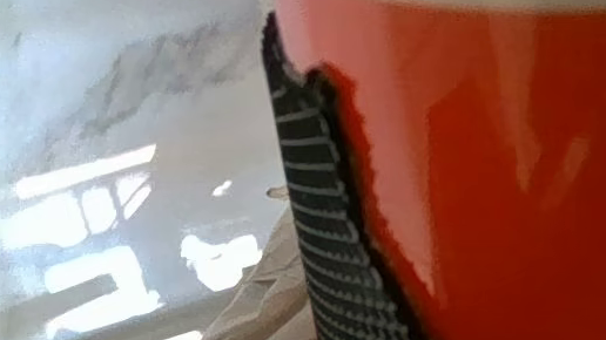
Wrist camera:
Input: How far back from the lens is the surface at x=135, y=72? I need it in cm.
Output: 45.7
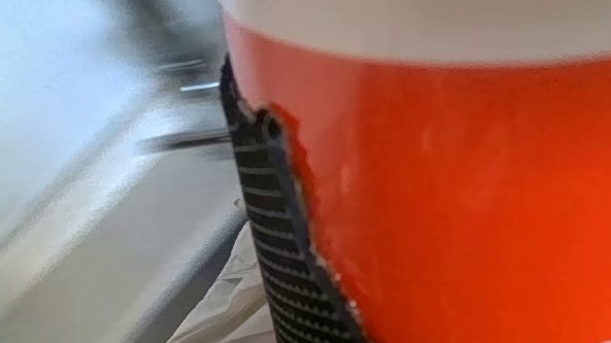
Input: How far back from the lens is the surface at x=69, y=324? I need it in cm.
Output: 52.5
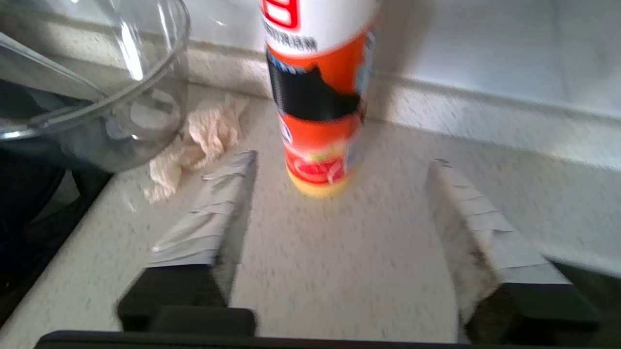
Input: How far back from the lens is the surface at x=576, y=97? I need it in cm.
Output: 24.5
